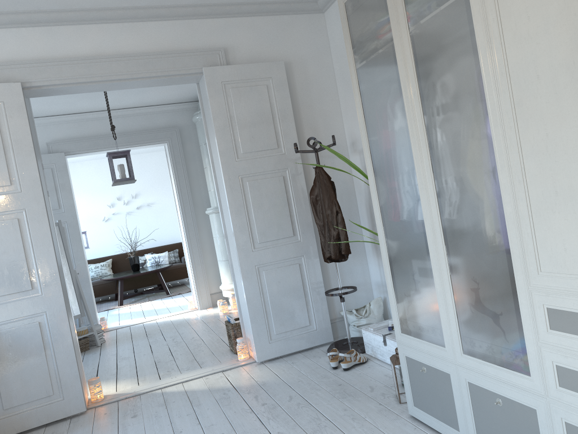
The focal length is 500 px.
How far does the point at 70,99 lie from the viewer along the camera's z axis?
5694 millimetres

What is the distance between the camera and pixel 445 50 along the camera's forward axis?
4.36 m

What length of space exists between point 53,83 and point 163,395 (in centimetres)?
236

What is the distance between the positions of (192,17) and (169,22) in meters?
0.19

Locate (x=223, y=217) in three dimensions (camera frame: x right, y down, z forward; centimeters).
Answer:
(-56, -8, 423)

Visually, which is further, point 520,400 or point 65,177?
point 65,177

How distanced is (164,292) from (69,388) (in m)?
5.96

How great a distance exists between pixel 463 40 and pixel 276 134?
1.77m

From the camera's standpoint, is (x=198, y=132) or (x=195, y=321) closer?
(x=195, y=321)

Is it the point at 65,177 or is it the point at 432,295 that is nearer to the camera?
the point at 432,295

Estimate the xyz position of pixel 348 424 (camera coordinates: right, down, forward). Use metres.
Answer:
(0.31, 1.04, 2.64)

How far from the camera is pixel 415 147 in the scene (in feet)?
6.98

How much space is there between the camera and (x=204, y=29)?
393cm

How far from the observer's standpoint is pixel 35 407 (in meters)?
3.38

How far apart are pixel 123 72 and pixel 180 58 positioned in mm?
440

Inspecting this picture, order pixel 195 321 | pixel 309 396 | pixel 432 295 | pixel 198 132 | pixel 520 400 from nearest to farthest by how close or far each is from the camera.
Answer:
pixel 520 400 < pixel 309 396 < pixel 432 295 < pixel 195 321 < pixel 198 132

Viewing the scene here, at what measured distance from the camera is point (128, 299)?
934cm

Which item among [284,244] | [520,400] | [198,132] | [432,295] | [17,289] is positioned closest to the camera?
[520,400]

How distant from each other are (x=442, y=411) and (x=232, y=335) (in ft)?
7.78

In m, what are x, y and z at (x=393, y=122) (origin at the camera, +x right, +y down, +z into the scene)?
(1.02, -1.01, 4.87)

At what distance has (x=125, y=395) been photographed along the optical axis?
3739mm

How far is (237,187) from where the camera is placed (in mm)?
3906

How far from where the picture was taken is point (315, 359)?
3.83 meters
